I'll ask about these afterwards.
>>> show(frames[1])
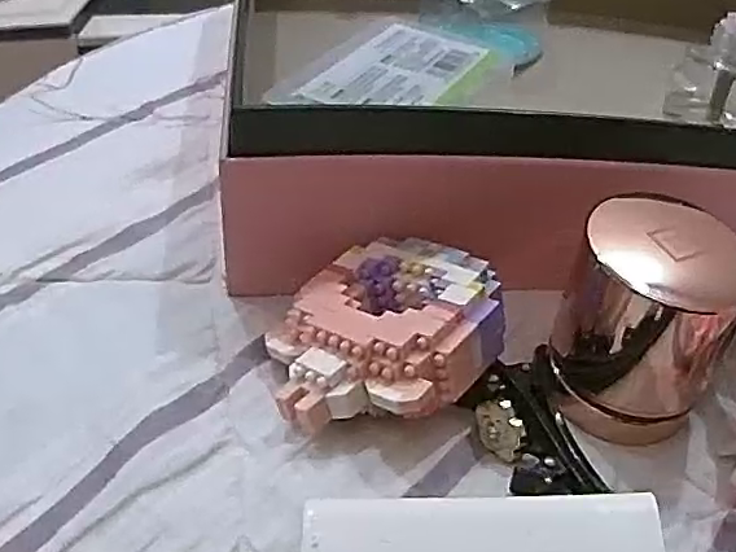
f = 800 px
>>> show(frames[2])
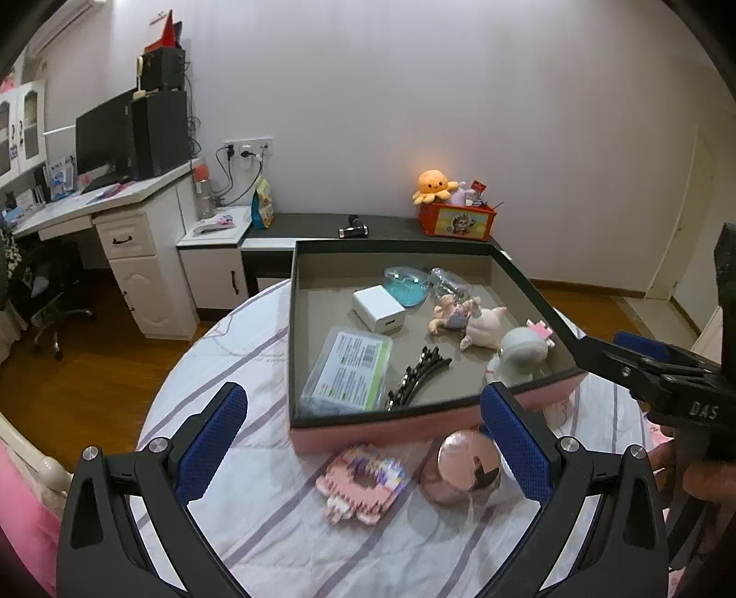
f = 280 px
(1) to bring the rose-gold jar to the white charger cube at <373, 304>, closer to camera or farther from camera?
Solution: Farther.
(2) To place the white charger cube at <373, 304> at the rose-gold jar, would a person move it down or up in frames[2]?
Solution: Down.
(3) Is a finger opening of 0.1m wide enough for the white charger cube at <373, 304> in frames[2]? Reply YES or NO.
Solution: YES.
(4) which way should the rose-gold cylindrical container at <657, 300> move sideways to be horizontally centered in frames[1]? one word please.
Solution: Left.
